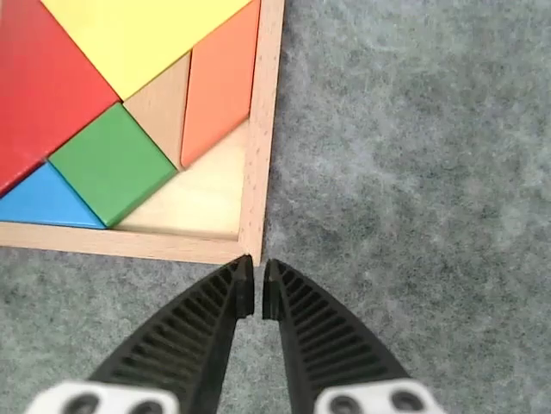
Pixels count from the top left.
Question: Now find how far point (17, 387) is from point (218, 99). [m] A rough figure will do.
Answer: Approx. 0.15 meters.

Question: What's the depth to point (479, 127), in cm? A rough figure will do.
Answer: Approx. 18 centimeters.

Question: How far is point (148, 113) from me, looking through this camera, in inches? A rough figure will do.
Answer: Approx. 6 inches.

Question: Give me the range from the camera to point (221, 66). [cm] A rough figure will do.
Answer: Approx. 16 centimeters.

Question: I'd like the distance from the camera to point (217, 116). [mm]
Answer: Approx. 158 millimeters.

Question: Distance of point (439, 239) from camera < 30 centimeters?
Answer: Yes.

